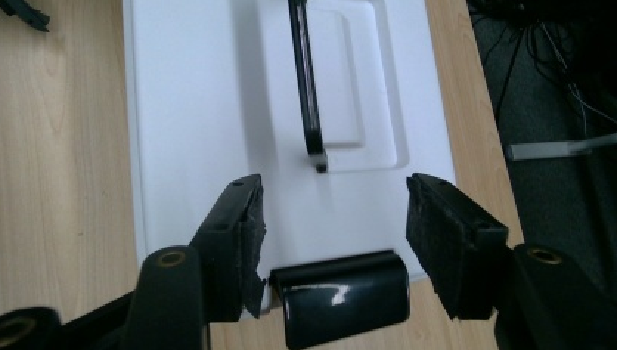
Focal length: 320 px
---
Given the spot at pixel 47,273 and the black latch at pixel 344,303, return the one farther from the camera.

The spot at pixel 47,273.

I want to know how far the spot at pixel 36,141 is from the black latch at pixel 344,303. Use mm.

Approx. 266 mm.

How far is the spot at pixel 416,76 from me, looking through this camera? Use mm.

Approx. 206 mm.

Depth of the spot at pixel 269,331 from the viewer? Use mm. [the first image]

Approx. 287 mm.

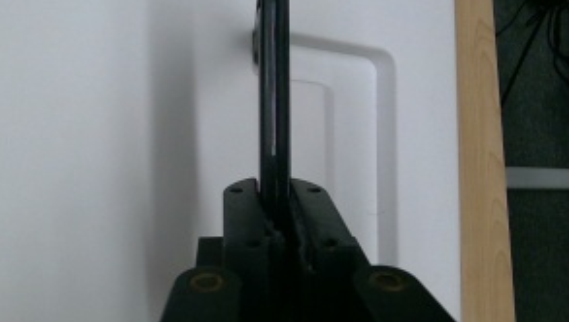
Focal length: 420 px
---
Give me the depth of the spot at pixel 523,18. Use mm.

Approx. 1412 mm.

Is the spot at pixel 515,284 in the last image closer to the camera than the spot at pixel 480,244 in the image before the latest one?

No.

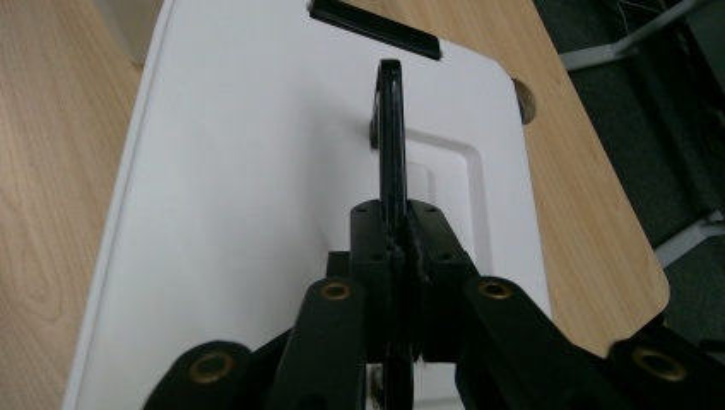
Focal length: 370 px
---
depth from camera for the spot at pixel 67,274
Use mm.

Approx. 217 mm.

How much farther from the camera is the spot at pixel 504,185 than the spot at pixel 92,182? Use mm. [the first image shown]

Approx. 150 mm.

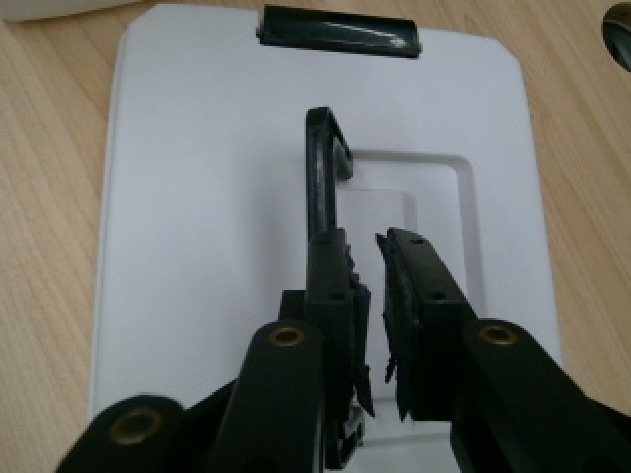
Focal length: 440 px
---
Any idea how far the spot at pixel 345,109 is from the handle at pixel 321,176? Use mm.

Approx. 70 mm.

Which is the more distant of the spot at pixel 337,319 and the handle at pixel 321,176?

The handle at pixel 321,176.

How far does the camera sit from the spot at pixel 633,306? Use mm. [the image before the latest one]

Approx. 362 mm.

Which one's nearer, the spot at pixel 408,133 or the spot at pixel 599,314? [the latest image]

The spot at pixel 408,133.

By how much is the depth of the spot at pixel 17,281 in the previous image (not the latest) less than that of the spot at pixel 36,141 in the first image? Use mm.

41 mm.

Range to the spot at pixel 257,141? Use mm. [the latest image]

Approx. 169 mm.

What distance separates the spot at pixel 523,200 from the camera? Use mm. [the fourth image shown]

Approx. 184 mm.

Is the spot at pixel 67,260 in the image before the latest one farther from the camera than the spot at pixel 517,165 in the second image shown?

No.

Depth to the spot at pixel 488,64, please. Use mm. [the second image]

Approx. 414 mm.

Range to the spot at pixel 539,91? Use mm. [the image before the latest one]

Approx. 379 mm.

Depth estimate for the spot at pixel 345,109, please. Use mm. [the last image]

Approx. 177 mm.

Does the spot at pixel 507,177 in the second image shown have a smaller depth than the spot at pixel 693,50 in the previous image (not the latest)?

Yes.

